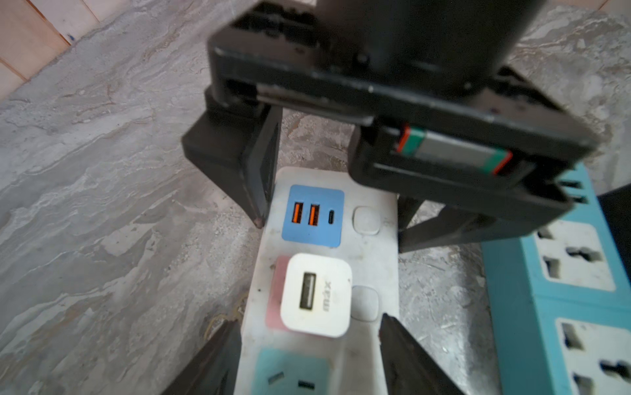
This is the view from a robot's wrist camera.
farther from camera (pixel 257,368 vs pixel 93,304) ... Pixel 93,304.
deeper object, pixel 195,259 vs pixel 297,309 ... Pixel 195,259.
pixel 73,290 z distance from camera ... 15 centimeters.
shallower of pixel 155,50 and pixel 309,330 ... Pixel 309,330.
